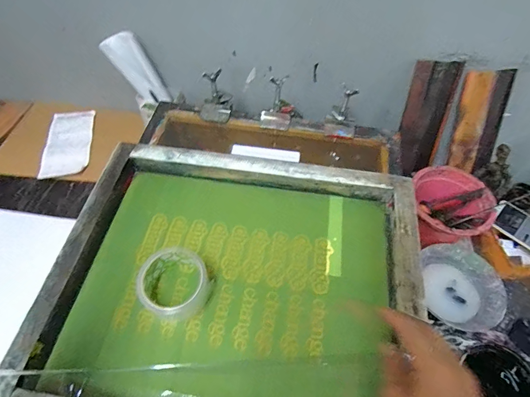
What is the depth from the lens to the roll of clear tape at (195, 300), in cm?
47.7
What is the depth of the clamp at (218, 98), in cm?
66.9
